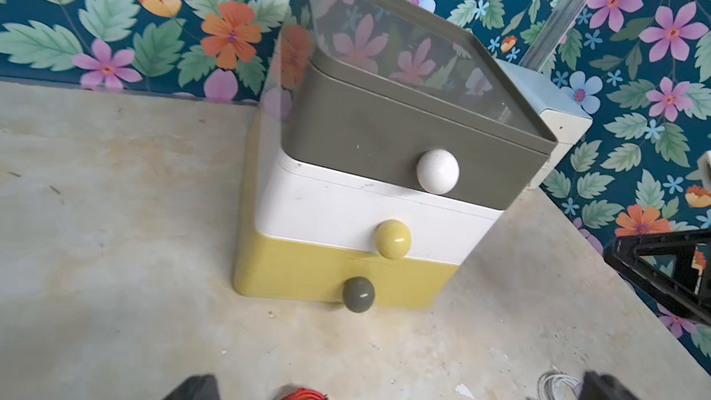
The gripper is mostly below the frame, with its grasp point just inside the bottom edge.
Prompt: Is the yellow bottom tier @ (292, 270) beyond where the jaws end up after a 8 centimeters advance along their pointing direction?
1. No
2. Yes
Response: 2

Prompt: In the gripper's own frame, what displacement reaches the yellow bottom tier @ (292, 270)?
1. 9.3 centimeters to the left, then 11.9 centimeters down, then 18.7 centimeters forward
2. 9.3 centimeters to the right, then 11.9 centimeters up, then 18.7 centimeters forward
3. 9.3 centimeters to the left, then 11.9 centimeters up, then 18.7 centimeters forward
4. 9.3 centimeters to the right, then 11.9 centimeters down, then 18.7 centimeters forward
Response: 1

